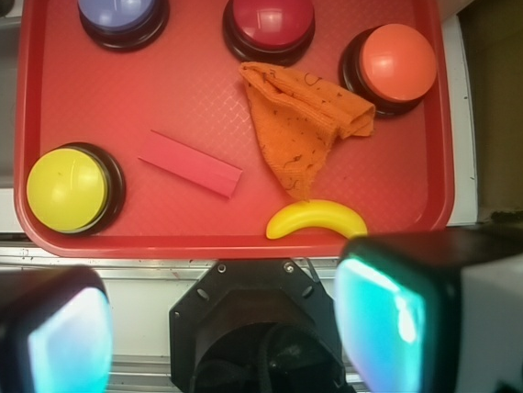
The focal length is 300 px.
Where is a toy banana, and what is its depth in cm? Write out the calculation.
Location: (317, 218)
Opposite edges: (269, 219), (362, 218)
Apparent size = sqrt((362 - 269)**2 + (219 - 218)**2) = 93 px
Actual size ~ 8.3 cm
Depth = focal length * actual size / apparent size = 300 * 8.3 / 93 = 26.8 cm
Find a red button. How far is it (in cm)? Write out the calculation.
Location: (272, 7)
Opposite edges: (229, 12), (313, 12)
Apparent size = 313 - 229 = 84 px
Actual size ~ 7.2 cm
Depth = focal length * actual size / apparent size = 300 * 7.2 / 84 = 25.7 cm
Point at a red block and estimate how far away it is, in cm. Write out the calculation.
Location: (190, 164)
Opposite edges: (143, 143), (236, 184)
Apparent size = sqrt((236 - 143)**2 + (184 - 143)**2) = 102 px
Actual size ~ 9.1 cm
Depth = focal length * actual size / apparent size = 300 * 9.1 / 102 = 26.8 cm
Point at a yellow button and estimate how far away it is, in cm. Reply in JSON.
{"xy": [67, 188], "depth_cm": 24.7}
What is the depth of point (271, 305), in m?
0.23
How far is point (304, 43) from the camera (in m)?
0.27
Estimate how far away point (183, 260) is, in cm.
28.1
